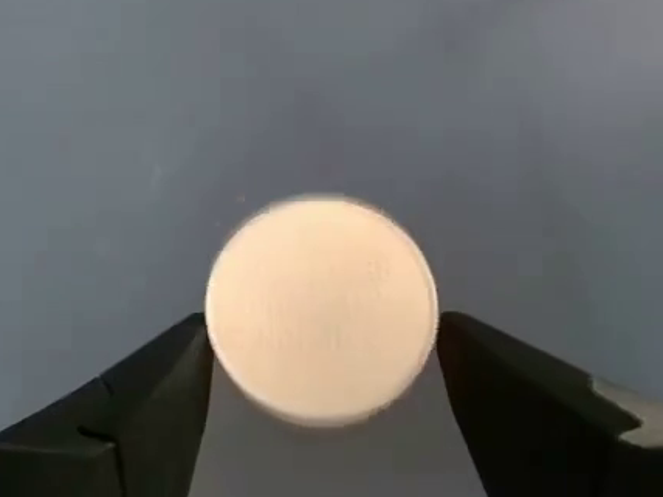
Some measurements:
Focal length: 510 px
Shift the hand to face the white cap located at (322, 308): how much over and up or down? No need to be exact. Answer in a sentence.
It needs 5 millimetres to the left and 12 millimetres up.
What depth would a depth sensor at the camera report for the white cap located at (322, 308)? No need to be exact. Answer in a sentence.
It's roughly 97 millimetres from the lens.
